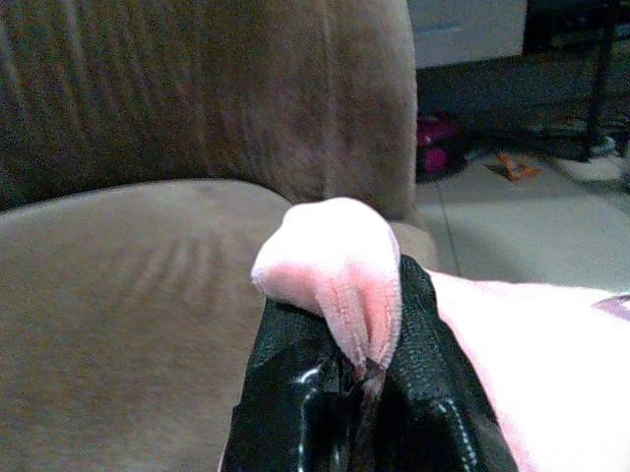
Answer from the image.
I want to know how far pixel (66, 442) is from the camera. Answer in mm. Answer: 208 millimeters.
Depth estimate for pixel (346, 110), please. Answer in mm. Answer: 339 millimeters.
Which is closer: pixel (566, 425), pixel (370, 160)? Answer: Pixel (566, 425).
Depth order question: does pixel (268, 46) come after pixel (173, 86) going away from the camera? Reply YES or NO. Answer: NO.
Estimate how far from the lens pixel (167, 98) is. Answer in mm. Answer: 555 millimeters.
